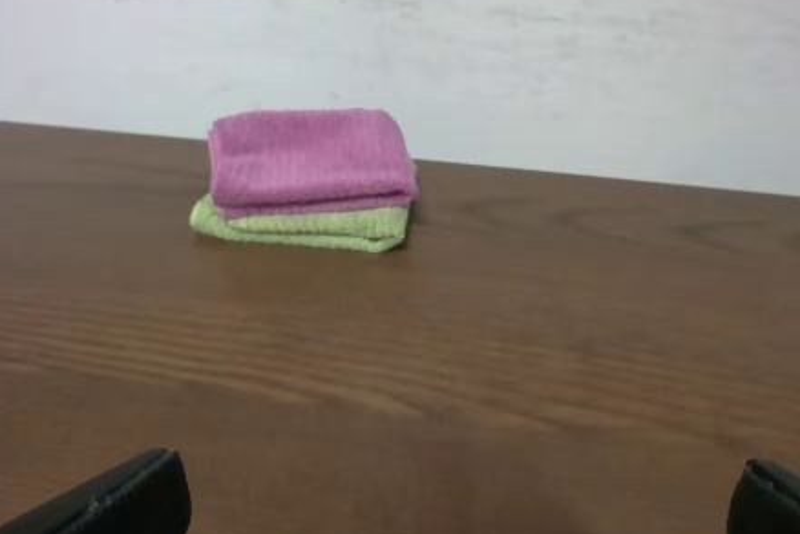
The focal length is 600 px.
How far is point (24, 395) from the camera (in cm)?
31.9
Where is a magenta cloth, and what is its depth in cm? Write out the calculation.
Pixel: (315, 161)
Opposite edges: (212, 167), (407, 153)
Span in the image = √((407 - 212)² + (167 - 153)²) = 196 px
True span ≈ 15.1 cm
Distance from the camera = focal length · true span / span in the image = 600 · 15.1 / 196 = 46.2 cm
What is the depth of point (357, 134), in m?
0.480
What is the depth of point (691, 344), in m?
0.392
